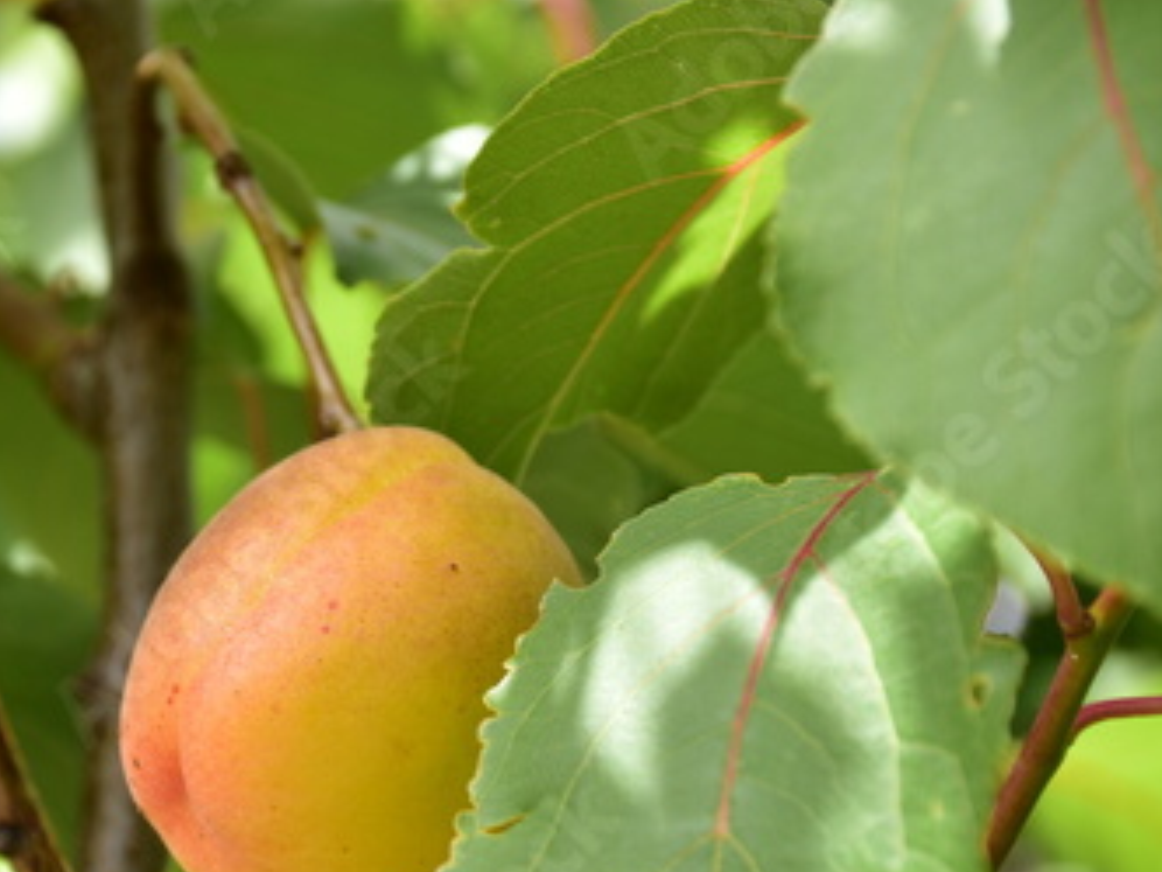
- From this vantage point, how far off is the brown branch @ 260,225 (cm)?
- Roughly 33.3 cm.
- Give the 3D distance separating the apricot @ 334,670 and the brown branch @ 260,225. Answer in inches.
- roughly 2.6 in
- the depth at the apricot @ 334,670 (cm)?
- About 28.5 cm.
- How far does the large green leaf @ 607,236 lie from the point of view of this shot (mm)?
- The depth is 309 mm.
